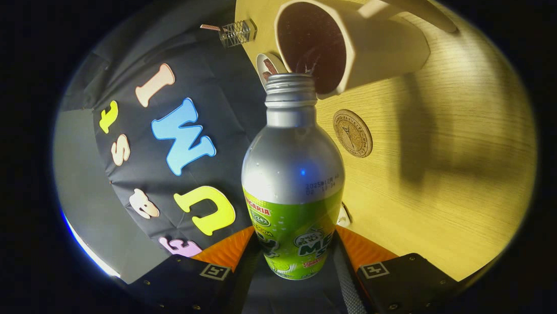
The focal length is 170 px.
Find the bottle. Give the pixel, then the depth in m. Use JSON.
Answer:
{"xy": [293, 176], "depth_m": 0.080}

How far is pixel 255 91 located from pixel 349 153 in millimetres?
560

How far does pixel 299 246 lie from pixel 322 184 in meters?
0.058

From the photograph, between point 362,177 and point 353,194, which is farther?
point 353,194

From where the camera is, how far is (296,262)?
0.361 ft

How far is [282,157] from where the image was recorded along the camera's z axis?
82 mm

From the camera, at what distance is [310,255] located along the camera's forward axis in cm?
10.7

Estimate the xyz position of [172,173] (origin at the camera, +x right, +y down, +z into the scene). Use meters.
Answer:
(-0.562, 0.090, 0.748)

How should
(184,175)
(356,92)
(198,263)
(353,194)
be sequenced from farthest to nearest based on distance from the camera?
(184,175) → (353,194) → (356,92) → (198,263)

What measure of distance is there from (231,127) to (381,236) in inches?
29.87

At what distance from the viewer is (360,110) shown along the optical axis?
24.8 cm

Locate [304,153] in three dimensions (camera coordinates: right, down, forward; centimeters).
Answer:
(1.3, -0.2, 8.2)

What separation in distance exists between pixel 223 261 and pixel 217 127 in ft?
2.400

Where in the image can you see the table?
[448, 176]

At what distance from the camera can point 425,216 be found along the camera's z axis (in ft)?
0.631

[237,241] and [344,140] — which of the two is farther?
[344,140]

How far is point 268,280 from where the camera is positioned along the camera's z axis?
77.0 cm

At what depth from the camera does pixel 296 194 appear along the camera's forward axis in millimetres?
81

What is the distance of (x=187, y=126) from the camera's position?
28.09 inches
